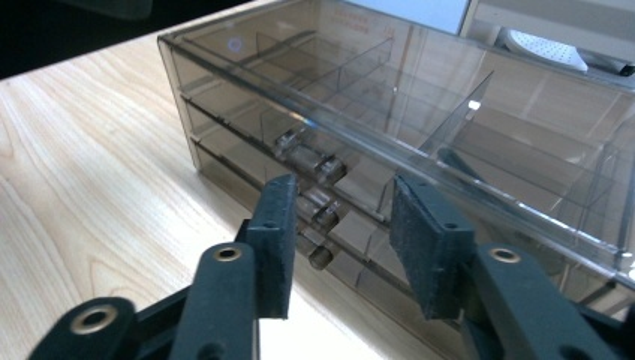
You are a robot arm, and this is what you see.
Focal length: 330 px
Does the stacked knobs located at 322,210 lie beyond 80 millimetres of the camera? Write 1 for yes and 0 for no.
1
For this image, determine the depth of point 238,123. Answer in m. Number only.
0.176
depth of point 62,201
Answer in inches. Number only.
9.1
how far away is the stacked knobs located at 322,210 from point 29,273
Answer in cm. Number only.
18.3
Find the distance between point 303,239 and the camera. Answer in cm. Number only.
19.1
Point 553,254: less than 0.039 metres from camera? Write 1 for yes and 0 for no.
0
